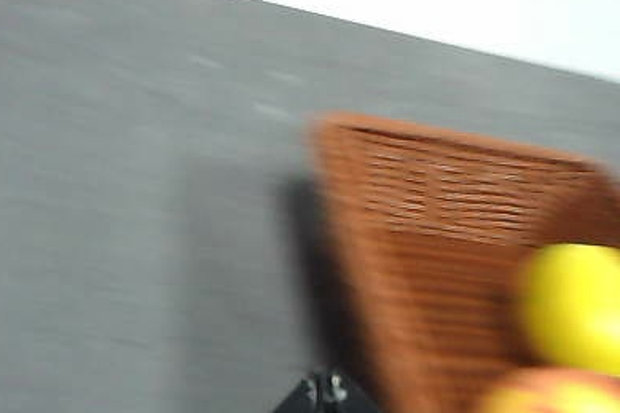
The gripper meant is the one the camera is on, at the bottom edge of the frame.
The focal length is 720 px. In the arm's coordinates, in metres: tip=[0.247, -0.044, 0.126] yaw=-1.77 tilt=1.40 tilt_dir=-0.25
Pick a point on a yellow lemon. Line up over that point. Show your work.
Yellow lemon: at (596, 313)
Going straight down, the gripper lands: below the picture
Error right in the picture ≈ 0.133 m
Error up in the picture ≈ 0.145 m
Picture right, in the arm's axes = (cos(yaw), sin(yaw)) = (cos(-1.77), sin(-1.77)) = (-0.198, -0.980)
Picture up, in the arm's axes = (-sin(yaw), cos(yaw)) = (0.980, -0.198)
Move = error right * picture right + error up * picture up = 0.133 * (-0.198, -0.980) + 0.145 * (0.980, -0.198) = (0.116, -0.159) m
Target = tip + move = (0.247, -0.044) + (0.116, -0.159) = (0.363, -0.203) m
Length of the move = sqrt(0.116^2 + (-0.159)^2) = 0.197 m
Already lined up (within 0.02 m)? 0.197 >= 0.02, so no
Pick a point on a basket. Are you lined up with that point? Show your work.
Basket: at (474, 239)
Going straight down, the gripper lands: below the picture
Error right in the picture ≈ 0.121 m
Error up in the picture ≈ 0.272 m
Picture right, in the arm's axes = (cos(yaw), sin(yaw)) = (cos(-1.77), sin(-1.77)) = (-0.198, -0.980)
Picture up, in the arm's axes = (-sin(yaw), cos(yaw)) = (0.980, -0.198)
Move = error right * picture right + error up * picture up = 0.121 * (-0.198, -0.980) + 0.272 * (0.980, -0.198) = (0.243, -0.172) m
Target = tip + move = (0.247, -0.044) + (0.243, -0.172) = (0.490, -0.216) m
Length of the move = sqrt(0.243^2 + (-0.172)^2) = 0.298 m
Lined up (within 0.02 m)? 0.298 >= 0.02, so no
